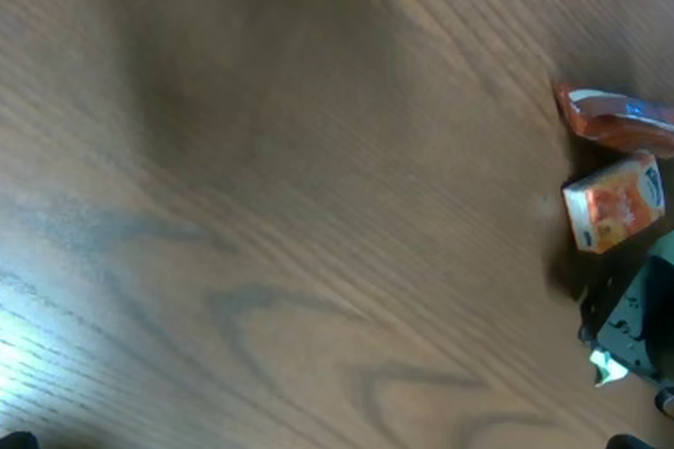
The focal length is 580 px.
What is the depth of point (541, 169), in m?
0.43
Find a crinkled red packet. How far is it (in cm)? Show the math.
Location: (623, 121)
Endpoints: (635, 151), (648, 101)
Apparent span = √((648 - 635)² + (151 - 101)²) = 52 px
Actual span ≈ 3.7 cm
Depth = focal length · actual span / apparent span = 580 · 3.7 / 52 = 41.3 cm
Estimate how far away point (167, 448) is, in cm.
34.9
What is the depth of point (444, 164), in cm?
39.8
